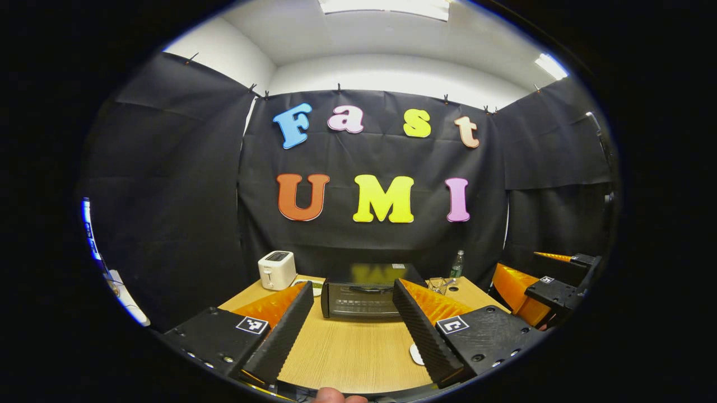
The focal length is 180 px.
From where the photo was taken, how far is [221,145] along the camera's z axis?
70.0cm

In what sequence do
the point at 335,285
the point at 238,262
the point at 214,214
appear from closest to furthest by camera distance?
the point at 335,285 → the point at 214,214 → the point at 238,262

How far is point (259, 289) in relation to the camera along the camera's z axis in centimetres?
59.3

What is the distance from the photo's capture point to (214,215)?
27.36 inches

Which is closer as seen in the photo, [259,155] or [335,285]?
[335,285]

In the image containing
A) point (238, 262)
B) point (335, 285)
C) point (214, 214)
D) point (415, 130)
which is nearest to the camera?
point (335, 285)

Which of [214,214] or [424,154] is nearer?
[214,214]

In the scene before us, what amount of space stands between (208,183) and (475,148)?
155.3 centimetres

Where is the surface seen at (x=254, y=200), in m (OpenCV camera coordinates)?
(-0.567, -0.038, 0.874)

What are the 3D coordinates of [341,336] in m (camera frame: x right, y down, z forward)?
(-0.046, 0.428, 0.389)

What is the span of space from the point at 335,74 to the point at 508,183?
145.5 centimetres

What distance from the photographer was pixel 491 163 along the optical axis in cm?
86.5

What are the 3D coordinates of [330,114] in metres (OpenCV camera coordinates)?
(-0.164, -0.637, 0.947)

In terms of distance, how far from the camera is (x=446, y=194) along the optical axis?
926 mm

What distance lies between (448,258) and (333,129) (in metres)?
1.08

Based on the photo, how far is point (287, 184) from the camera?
3.051 ft

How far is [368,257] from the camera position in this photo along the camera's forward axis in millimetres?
918

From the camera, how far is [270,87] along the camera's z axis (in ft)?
3.13

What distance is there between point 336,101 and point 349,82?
22.7 centimetres

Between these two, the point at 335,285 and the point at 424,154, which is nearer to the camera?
the point at 335,285

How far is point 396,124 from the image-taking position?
0.95m

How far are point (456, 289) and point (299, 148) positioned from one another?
3.798ft

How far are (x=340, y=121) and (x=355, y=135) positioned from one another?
0.469ft
